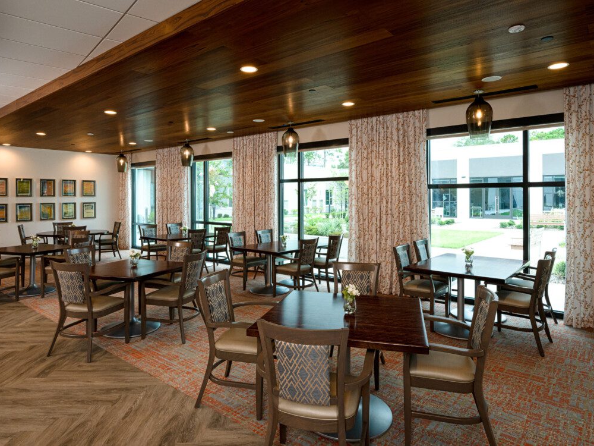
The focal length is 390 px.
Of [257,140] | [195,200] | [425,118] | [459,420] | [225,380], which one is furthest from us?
[195,200]

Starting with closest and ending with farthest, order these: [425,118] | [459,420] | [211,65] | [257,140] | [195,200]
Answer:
1. [459,420]
2. [211,65]
3. [425,118]
4. [257,140]
5. [195,200]

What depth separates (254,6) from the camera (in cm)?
263

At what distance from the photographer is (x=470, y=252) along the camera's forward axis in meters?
4.64

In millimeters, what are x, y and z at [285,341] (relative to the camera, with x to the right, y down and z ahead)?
(-60, 615, 2010)

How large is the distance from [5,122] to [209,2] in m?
5.68

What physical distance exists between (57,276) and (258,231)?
12.4ft

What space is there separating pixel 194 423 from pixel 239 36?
2.97m

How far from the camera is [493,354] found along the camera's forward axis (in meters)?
3.93

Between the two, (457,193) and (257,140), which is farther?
(257,140)

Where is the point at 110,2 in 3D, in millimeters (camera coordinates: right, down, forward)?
(-1371, -1625, 2839)

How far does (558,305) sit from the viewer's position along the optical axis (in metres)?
5.30

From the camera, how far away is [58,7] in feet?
9.64

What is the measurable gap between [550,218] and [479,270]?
66.5 inches

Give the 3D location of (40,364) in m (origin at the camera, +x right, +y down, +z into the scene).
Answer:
(-2.48, 1.37, 3.74)

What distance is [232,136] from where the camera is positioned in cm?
840

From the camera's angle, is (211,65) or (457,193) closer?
(211,65)

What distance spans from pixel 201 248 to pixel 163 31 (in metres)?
5.38

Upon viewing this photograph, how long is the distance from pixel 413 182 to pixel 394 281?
1606mm

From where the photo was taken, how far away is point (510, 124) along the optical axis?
529 cm

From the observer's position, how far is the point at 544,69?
13.3 ft

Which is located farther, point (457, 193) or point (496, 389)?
point (457, 193)

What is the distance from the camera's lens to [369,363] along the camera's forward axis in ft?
7.37
